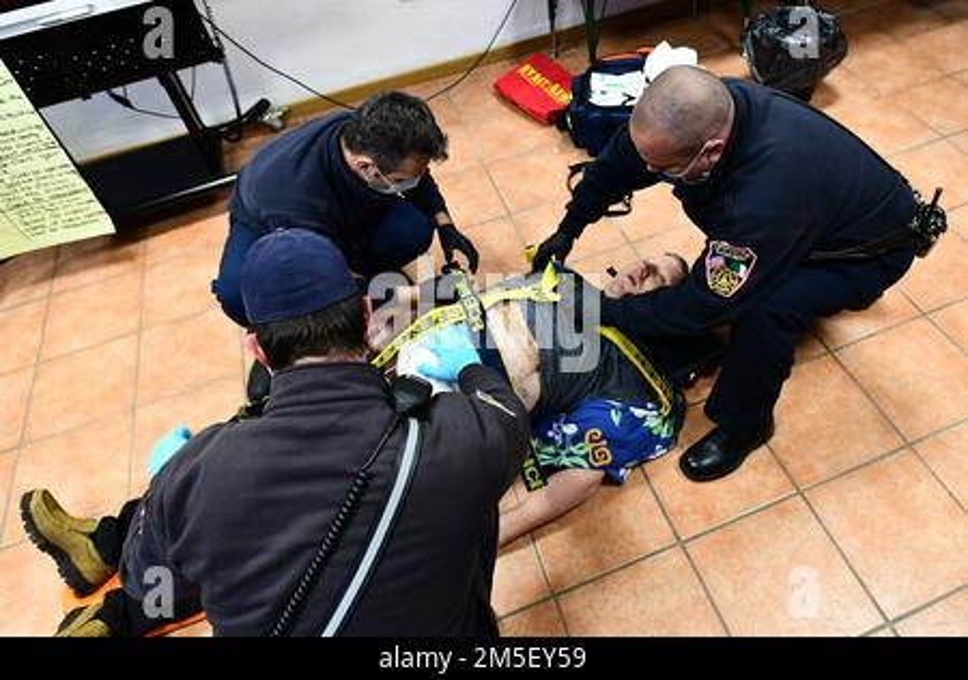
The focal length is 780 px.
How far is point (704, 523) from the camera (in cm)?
190.8
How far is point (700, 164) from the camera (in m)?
1.610
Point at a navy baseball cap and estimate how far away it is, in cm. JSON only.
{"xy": [293, 276], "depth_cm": 130.4}
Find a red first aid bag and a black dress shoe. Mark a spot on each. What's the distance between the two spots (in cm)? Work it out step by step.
Red first aid bag: pixel (538, 87), depth ≈ 314.5 cm
Black dress shoe: pixel (721, 452), depth ≈ 195.3 cm
Difference in the image plane ≈ 136.2 cm
Depth difference = 314.5 - 195.3 = 119.2 cm
Total distance = √(difference in the image plane² + depth difference²) = √(136.2² + 119.2²) = 181.0 cm
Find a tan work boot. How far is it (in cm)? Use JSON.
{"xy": [65, 541], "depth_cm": 188.2}
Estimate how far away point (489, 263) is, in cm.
256.0
